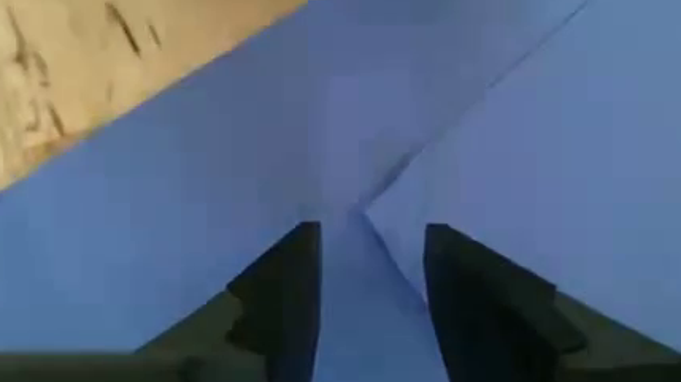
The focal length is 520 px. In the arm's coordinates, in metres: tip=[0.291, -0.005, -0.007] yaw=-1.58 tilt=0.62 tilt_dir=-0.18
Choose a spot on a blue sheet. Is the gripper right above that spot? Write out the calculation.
Blue sheet: at (635, 168)
Where the gripper would land: (377, 250)
Gap right in the picture ≈ 0.069 m
Gap up in the picture ≈ 0.023 m
Picture right, in the arm's axes = (cos(yaw), sin(yaw)) = (cos(-1.58), sin(-1.58)) = (-0.009, -1.000)
Picture up, in the arm's axes = (-sin(yaw), cos(yaw)) = (1.000, -0.009)
Move = gap right · picture right + gap up · picture up = 0.069 · (-0.009, -1.000) + 0.023 · (1.000, -0.009) = (0.022, -0.069) m
Target = tip + move = (0.291, -0.005) + (0.022, -0.069) = (0.313, -0.074) m
Distance to move = √(0.022² + (-0.069)²) = 0.072 m
Lined up (within 0.02 m)? 0.072 ≥ 0.02, so no
